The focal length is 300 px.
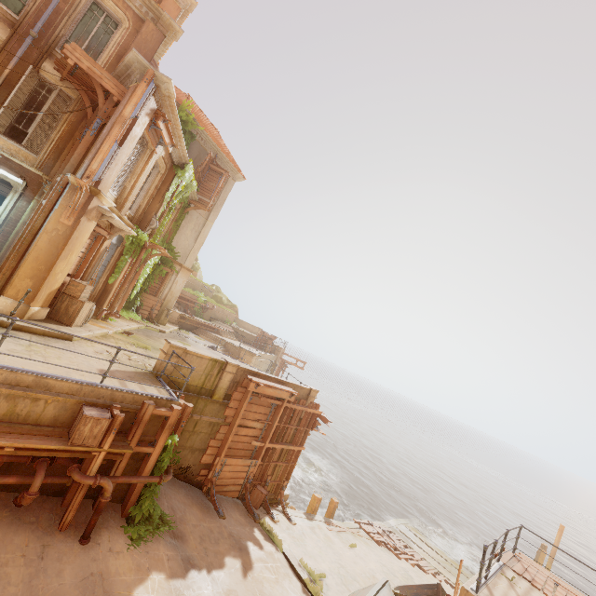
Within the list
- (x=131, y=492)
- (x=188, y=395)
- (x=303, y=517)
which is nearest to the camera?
(x=131, y=492)

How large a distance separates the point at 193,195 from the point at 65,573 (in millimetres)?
18887

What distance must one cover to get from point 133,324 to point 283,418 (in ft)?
31.7

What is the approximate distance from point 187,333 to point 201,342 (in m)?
1.76

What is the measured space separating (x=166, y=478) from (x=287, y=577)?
5300mm

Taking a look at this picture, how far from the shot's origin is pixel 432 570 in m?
18.4

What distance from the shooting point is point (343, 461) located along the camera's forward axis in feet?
120

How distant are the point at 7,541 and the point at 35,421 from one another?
2118 mm

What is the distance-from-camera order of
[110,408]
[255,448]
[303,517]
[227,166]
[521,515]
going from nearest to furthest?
[110,408] < [255,448] < [303,517] < [227,166] < [521,515]

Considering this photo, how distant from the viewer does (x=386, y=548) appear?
1786 cm

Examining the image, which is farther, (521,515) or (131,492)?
(521,515)

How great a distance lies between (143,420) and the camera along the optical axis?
7.51 m

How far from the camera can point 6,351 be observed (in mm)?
6781

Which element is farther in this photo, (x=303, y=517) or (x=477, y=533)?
(x=477, y=533)

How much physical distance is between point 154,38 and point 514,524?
6486cm

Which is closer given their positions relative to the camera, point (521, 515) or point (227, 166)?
point (227, 166)

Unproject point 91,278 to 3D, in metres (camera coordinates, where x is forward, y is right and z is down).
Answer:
(12.31, -8.52, -0.79)

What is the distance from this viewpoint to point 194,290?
31.6m

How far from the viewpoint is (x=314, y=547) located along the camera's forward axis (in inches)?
485

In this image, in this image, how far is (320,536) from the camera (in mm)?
13641

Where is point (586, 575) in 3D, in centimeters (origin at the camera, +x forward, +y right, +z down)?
(3488, 3373, 3253)

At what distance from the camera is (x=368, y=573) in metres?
13.1

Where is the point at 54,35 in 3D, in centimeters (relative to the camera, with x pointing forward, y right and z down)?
(1087, -888, -956)
